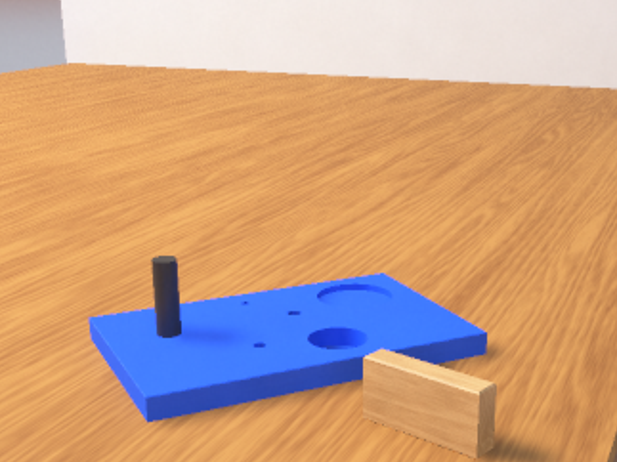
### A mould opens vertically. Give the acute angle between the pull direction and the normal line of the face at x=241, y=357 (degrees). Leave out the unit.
0

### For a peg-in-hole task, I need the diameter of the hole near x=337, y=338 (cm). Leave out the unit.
3.0

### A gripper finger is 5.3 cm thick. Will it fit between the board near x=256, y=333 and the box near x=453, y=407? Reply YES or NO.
NO

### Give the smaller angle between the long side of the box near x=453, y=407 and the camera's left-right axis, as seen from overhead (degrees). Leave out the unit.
43

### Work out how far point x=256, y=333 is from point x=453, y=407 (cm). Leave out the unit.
13.4

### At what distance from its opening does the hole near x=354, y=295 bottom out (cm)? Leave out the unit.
0.4

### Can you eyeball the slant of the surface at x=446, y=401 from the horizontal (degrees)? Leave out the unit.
90

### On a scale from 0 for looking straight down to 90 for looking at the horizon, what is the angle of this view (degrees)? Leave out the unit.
75

